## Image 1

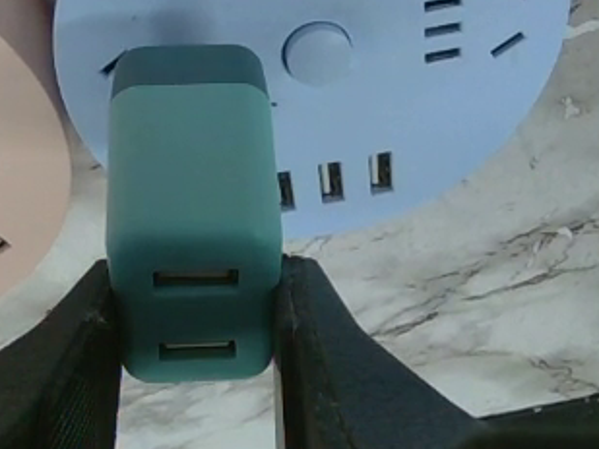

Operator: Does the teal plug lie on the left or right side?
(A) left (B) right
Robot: A
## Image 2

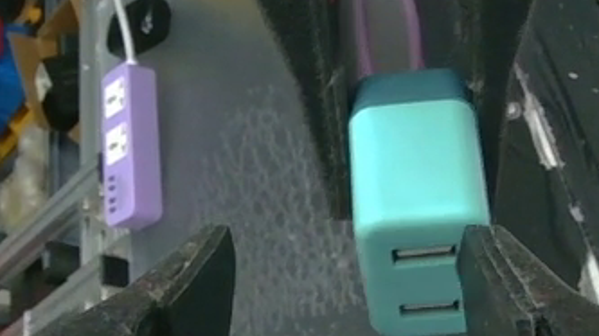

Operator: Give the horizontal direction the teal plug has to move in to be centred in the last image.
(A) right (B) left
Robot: B
